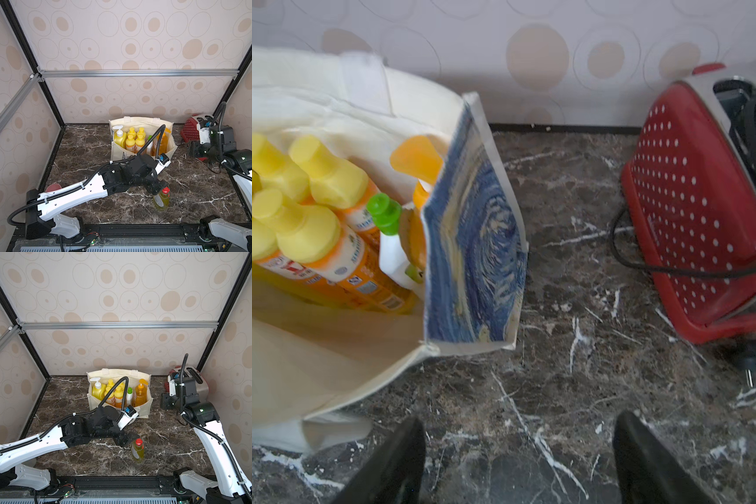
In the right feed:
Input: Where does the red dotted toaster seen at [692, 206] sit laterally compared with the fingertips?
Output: 17.6 cm right, roughly.
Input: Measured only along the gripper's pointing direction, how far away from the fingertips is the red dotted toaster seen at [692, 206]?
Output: 23.5 cm in the pointing direction.
